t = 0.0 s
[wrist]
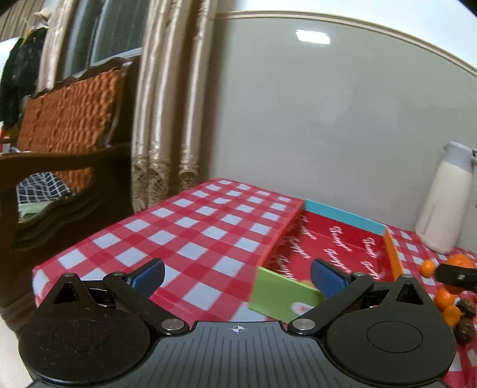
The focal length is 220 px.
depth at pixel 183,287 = 8.8 in
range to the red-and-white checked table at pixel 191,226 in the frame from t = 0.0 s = 13.7 in
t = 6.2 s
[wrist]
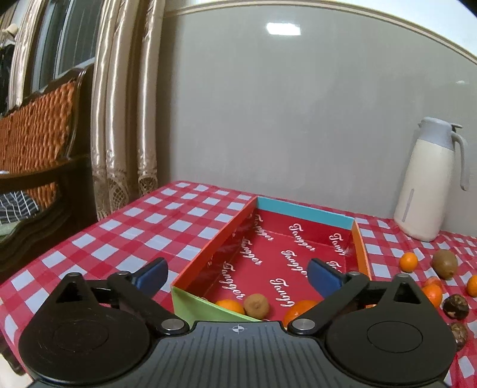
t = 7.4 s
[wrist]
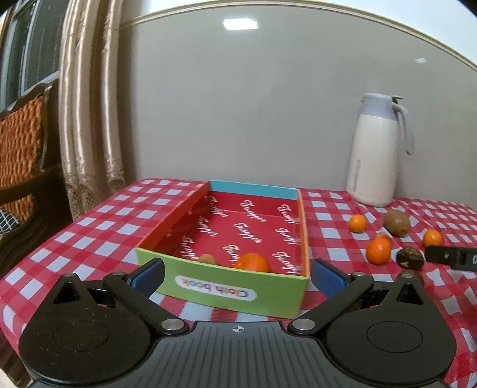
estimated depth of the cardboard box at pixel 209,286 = 7.5 in
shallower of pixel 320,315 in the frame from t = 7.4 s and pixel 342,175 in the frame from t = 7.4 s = pixel 320,315 in the frame from t = 7.4 s
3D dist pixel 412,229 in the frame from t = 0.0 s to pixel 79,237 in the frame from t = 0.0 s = 38.4 in
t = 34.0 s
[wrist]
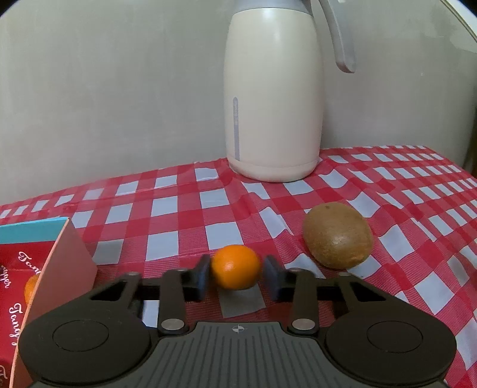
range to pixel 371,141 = 16.4 in
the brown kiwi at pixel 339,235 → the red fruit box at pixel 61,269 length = 7.3 in
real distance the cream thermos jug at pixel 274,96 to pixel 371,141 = 13.2 in
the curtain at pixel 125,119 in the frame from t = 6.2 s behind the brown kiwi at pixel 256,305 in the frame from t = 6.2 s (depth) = 12.7 in
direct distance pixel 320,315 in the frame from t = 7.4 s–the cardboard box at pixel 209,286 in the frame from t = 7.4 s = 5.5 in
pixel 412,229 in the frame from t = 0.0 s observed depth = 19.0 in
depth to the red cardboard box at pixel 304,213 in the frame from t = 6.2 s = 13.2 in
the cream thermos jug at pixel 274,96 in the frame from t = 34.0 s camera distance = 8.1 in
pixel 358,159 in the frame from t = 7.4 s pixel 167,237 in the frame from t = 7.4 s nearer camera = pixel 167,237 in the frame from t = 7.4 s
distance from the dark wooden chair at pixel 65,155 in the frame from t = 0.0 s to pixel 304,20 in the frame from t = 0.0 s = 28.9 in
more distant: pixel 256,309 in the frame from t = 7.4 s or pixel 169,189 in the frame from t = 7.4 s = pixel 169,189 in the frame from t = 7.4 s
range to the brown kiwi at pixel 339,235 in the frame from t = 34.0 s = 5.6 in
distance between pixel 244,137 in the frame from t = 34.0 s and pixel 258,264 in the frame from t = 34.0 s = 6.2 in
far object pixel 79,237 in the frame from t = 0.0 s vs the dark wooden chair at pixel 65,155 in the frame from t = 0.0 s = pixel 79,237 in the frame from t = 0.0 s
